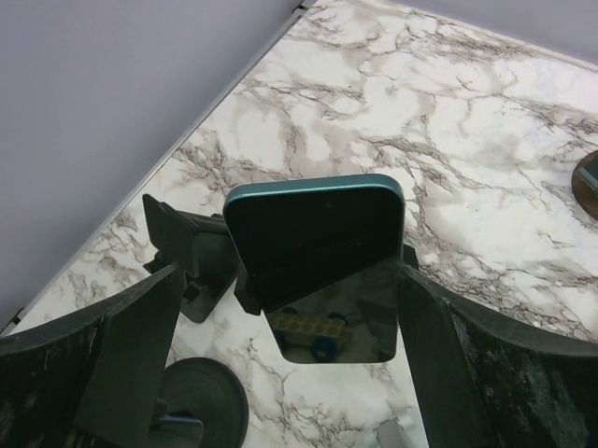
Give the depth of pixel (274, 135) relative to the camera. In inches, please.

18.7 inches

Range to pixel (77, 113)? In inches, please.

16.2 inches

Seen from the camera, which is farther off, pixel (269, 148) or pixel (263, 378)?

pixel (269, 148)

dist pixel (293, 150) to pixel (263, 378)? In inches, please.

10.5 inches

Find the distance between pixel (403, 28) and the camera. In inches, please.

19.9 inches

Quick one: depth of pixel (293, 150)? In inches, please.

18.2 inches

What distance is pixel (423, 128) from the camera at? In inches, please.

17.3 inches

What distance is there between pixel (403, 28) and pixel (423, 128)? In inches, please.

6.7 inches

